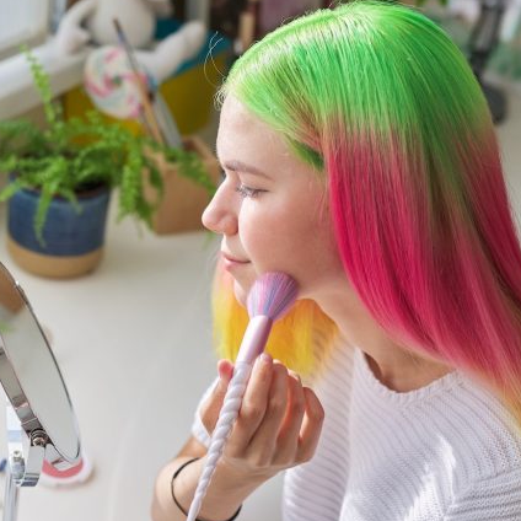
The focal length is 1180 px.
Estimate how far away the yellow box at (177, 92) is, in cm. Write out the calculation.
Endpoints: (62, 106), (227, 68)
Real size ≈ 27.0 cm
Apparent size = √((227 - 62)² + (106 - 68)²) = 169 px
Distance = focal length · real size / apparent size = 1180 · 27.0 / 169 = 188.5 cm
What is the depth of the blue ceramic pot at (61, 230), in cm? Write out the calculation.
Endpoints: (6, 233), (106, 233)
Real size ≈ 13.0 cm
Apparent size = 106 - 6 = 100 px
Distance = focal length · real size / apparent size = 1180 · 13.0 / 100 = 153.4 cm
